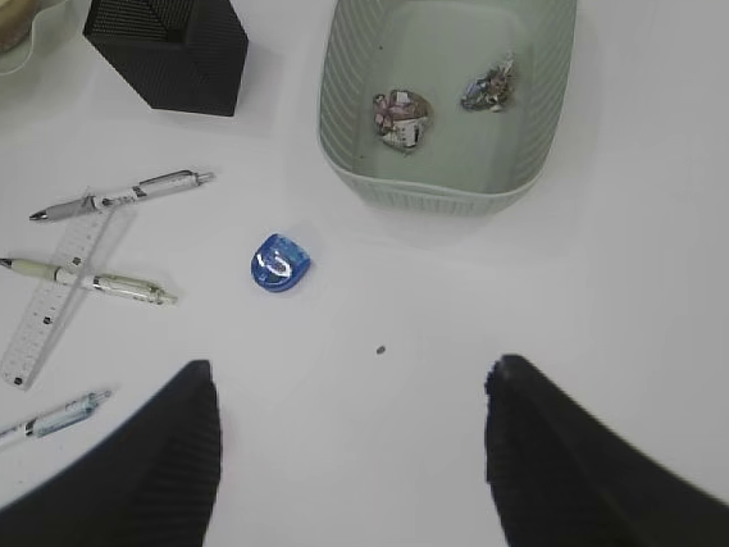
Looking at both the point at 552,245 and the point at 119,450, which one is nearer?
the point at 119,450

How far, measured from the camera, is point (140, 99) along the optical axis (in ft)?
1.710

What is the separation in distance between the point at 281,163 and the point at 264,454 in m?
0.221

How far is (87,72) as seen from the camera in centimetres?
53.2

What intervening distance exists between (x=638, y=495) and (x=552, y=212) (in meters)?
0.414

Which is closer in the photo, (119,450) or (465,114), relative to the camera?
(119,450)

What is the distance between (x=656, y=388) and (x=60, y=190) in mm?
476

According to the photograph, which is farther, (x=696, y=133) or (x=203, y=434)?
(x=696, y=133)

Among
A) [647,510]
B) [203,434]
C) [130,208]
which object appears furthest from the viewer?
[130,208]

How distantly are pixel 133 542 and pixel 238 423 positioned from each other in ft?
1.297

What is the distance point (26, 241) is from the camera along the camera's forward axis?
50.4 cm

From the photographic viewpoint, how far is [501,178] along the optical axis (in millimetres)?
472

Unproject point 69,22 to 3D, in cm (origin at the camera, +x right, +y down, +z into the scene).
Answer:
(-25.8, -22.0, 54.1)

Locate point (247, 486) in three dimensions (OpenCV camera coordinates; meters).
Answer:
(-0.082, 0.150, 0.451)

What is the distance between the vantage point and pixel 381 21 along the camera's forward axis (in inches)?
19.61

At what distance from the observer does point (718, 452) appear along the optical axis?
0.426 m

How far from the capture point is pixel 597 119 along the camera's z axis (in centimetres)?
47.9

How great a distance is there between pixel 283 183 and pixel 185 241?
0.294 ft

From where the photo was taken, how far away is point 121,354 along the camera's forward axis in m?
0.478

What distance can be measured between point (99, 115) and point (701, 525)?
0.545m

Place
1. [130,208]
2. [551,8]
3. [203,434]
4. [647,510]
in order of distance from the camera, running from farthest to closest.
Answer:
[130,208]
[551,8]
[203,434]
[647,510]

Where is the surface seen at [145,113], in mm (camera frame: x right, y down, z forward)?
(-183, -134, 518)

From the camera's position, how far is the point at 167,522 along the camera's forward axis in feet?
0.296
